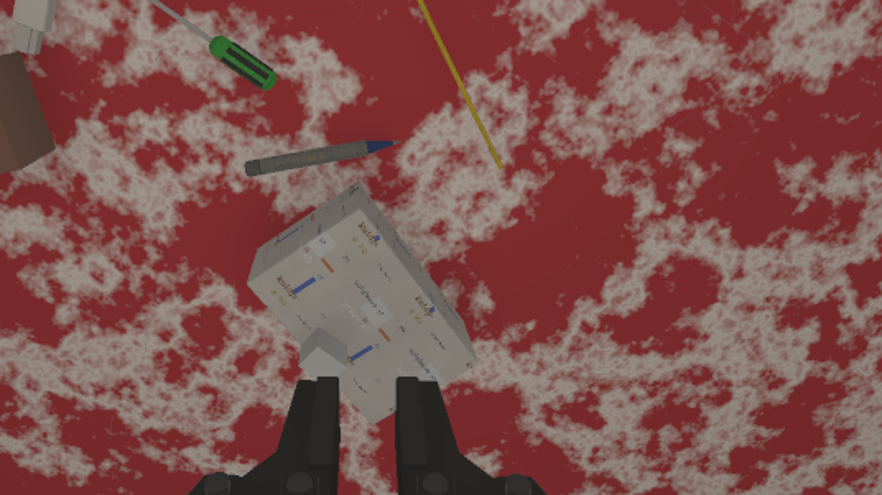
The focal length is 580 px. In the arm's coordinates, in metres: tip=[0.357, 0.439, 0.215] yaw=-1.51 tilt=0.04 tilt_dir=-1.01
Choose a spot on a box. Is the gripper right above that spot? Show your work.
Box: pixel (362, 300)
Spot straight below the gripper: (353, 146)
Offset right in the image ≈ 0.004 m
Offset up in the image ≈ -0.084 m
Image right, in the arm's axes = (cos(yaw), sin(yaw)) = (cos(-1.51), sin(-1.51)) = (0.061, -0.998)
Image up, in the arm's axes = (-sin(yaw), cos(yaw)) = (0.998, 0.061)
Move = offset right · image right + offset up · image up = 0.004 · (0.061, -0.998) + (-0.084) · (0.998, 0.061) = (-0.084, -0.009) m
New position = tip + move = (0.357, 0.439) + (-0.084, -0.009) = (0.273, 0.430) m
Distance to move = √((-0.084)² + (-0.009)²) = 0.084 m
Lined up (within 0.02 m)? 0.084 ≥ 0.02, so no
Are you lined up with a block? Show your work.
Block: pixel (323, 354)
Spot straight below the gripper: (353, 146)
Offset right in the image ≈ -0.020 m
Offset up in the image ≈ -0.107 m
Image right, in the arm's axes = (cos(yaw), sin(yaw)) = (cos(-1.51), sin(-1.51)) = (0.061, -0.998)
Image up, in the arm's axes = (-sin(yaw), cos(yaw)) = (0.998, 0.061)
Move = offset right · image right + offset up · image up = -0.020 · (0.061, -0.998) + (-0.107) · (0.998, 0.061) = (-0.108, 0.013) m
New position = tip + move = (0.357, 0.439) + (-0.108, 0.013) = (0.249, 0.452) m
Distance to move = √((-0.108)² + 0.013²) = 0.109 m
Lined up (within 0.02 m)? 0.109 ≥ 0.02, so no
